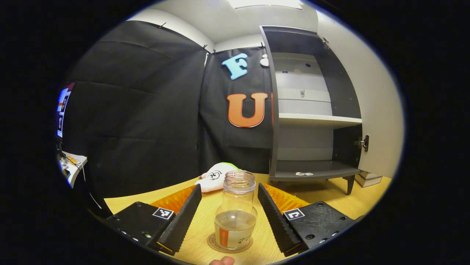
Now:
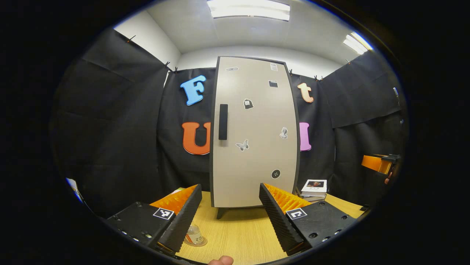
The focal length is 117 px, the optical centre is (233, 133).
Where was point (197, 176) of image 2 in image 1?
[241, 152]
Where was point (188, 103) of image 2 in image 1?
[232, 78]
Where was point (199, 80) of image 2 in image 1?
[241, 57]
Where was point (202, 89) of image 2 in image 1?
[245, 65]
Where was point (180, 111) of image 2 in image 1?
[224, 85]
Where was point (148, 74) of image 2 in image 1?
[187, 53]
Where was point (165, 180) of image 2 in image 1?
[203, 157]
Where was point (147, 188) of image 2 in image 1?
[179, 166]
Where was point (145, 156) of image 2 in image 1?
[183, 130]
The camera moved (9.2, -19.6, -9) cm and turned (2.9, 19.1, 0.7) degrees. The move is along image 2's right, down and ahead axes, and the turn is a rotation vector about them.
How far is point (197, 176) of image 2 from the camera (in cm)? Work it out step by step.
In image 1: (241, 152)
Lens distortion: too large to triangulate
Estimated depth ≈ 86.0 cm
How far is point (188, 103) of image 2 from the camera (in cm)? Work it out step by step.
In image 1: (232, 78)
Lens distortion: too large to triangulate
Estimated depth ≈ 98.6 cm
